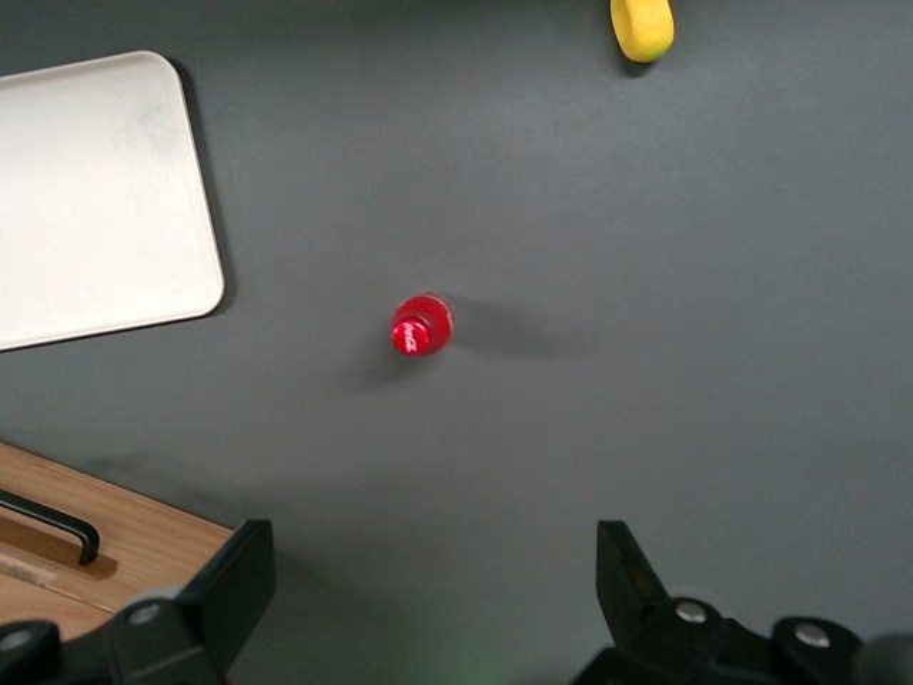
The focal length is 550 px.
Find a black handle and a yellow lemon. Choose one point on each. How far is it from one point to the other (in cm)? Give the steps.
Black handle: at (59, 520), depth ~ 49.8 cm
Yellow lemon: at (642, 27), depth ~ 48.7 cm
Gap across the image ~ 69.1 cm
Depth gap = 49.8 - 48.7 = 1.1 cm
Distance = sqrt(gap across the image**2 + depth gap**2) = sqrt(69.1**2 + 1.1**2) = 69.1 cm
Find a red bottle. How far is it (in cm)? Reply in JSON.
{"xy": [421, 324], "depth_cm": 43.9}
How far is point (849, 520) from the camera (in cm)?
60.1
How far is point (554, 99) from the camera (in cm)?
55.2
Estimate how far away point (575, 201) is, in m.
0.56
